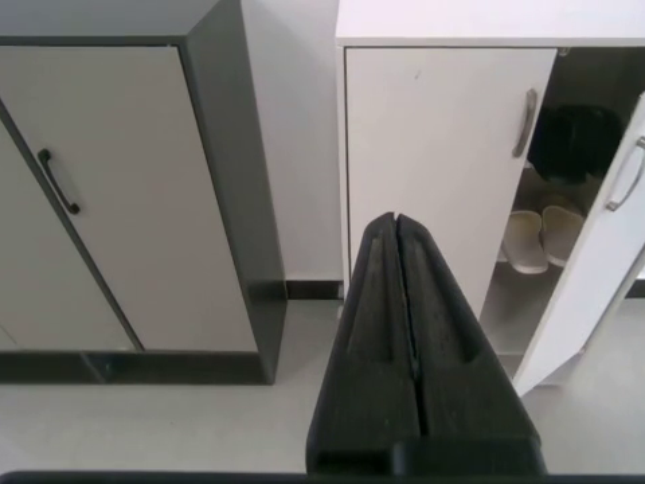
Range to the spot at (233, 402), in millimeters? About 1092 mm.
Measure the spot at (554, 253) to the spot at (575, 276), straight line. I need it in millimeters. About 199 mm.
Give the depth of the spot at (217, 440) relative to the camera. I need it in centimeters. About 103.4 cm.
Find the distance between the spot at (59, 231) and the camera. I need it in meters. About 0.790 m.
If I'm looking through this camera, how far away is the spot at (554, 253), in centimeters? About 84.0 cm.
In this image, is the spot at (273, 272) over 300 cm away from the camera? No.
